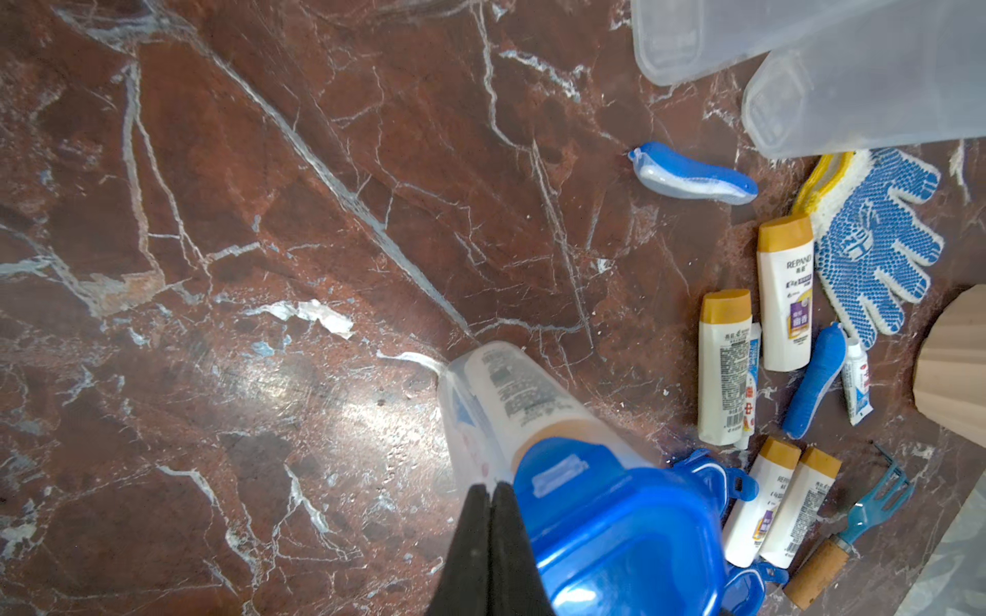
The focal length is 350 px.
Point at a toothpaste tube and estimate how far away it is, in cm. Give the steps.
Position in the image: (751, 418)
Endpoints: (744, 449), (758, 323)
Size in pixels = sqrt((758 - 744)^2 + (449 - 323)^2) = 127 px
True size: about 10.6 cm
Depth = focal length * true size / size in pixels = 350 * 10.6 / 127 = 29.2 cm
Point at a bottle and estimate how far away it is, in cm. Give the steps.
Position in the image: (727, 315)
Endpoints: (722, 445), (726, 290)
Size in pixels = sqrt((726 - 722)^2 + (445 - 290)^2) = 155 px
True size: about 12.0 cm
Depth = focal length * true size / size in pixels = 350 * 12.0 / 155 = 27.1 cm
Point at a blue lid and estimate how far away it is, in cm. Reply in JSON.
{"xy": [624, 533], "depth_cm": 9.7}
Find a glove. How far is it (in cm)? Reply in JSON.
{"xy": [874, 242], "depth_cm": 31.4}
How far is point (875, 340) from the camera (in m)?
0.358
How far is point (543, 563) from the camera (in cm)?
9.1
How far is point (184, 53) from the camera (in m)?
0.159
